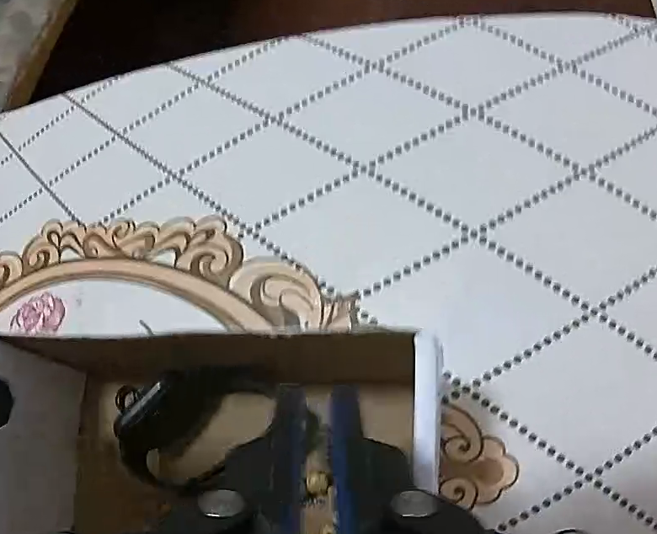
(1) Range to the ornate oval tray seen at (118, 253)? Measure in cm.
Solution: 27.4 cm
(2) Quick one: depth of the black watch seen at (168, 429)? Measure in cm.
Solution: 20.7 cm
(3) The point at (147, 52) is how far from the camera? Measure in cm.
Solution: 104.1 cm
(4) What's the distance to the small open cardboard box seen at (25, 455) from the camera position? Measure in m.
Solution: 0.196 m
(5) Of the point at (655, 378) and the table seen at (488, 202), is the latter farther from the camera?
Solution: Yes
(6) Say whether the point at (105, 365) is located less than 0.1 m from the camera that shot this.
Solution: No
